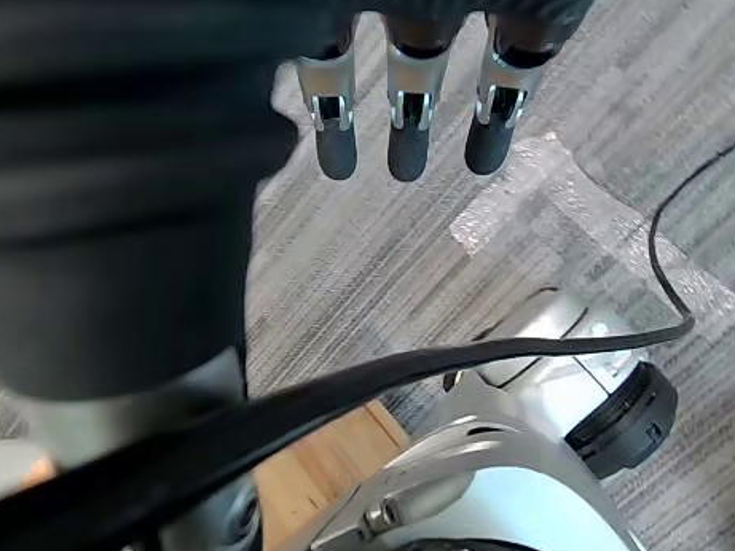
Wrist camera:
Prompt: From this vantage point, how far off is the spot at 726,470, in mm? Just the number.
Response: 529

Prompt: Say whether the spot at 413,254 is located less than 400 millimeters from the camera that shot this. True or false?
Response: false

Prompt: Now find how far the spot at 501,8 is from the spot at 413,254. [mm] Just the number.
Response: 617

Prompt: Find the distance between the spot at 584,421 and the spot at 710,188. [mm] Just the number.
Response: 424

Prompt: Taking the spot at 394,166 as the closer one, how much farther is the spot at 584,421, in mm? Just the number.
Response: 90

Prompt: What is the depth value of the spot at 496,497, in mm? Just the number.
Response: 145

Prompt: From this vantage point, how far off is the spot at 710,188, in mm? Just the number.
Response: 555

